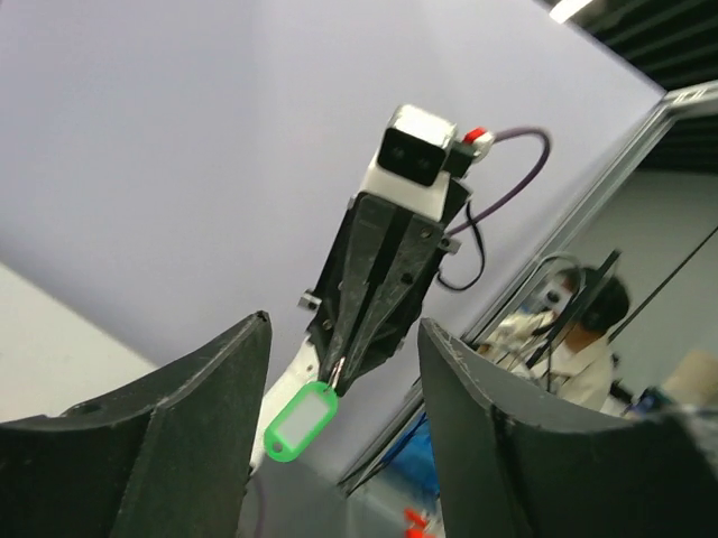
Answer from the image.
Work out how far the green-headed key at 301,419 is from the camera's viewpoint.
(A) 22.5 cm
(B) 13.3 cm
A
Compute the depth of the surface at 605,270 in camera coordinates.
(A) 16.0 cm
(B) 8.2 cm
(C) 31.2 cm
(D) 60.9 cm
D
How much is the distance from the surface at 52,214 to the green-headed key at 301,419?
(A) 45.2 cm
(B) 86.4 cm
B
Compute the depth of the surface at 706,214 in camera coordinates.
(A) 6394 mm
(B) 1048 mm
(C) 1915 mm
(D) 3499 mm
D
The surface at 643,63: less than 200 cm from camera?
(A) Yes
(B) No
B
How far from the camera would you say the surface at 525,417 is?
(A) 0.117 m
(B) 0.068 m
B
